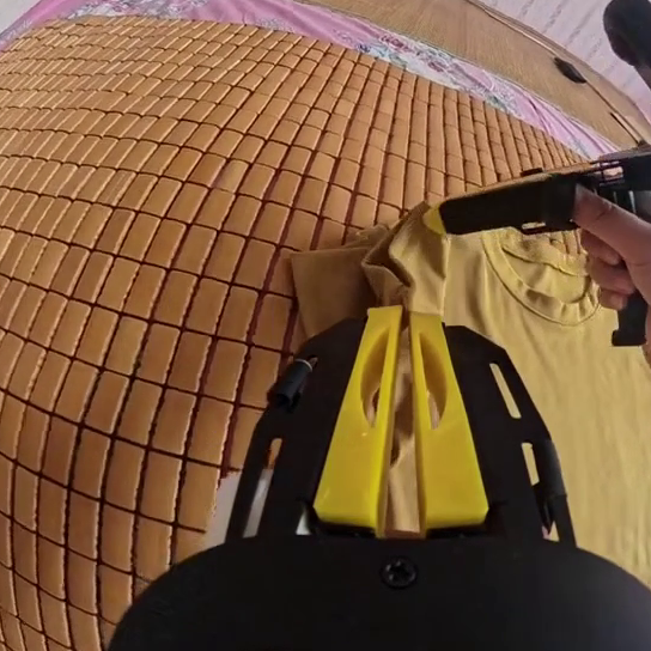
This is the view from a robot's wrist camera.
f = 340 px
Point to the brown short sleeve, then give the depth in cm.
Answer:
(x=598, y=415), 27 cm
